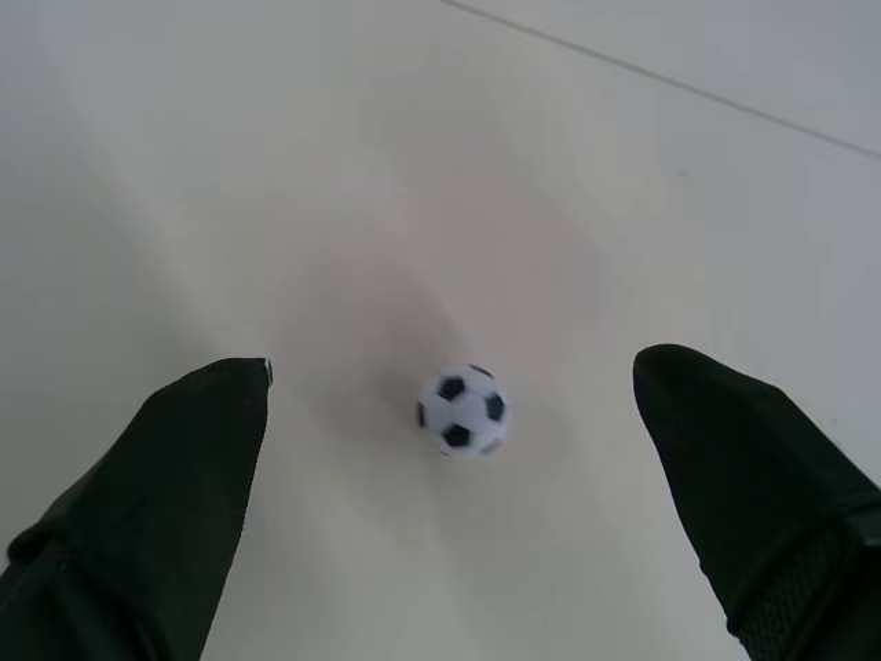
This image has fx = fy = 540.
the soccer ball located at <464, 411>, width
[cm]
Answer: About 2.0 cm
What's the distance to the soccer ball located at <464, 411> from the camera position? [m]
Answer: About 0.121 m
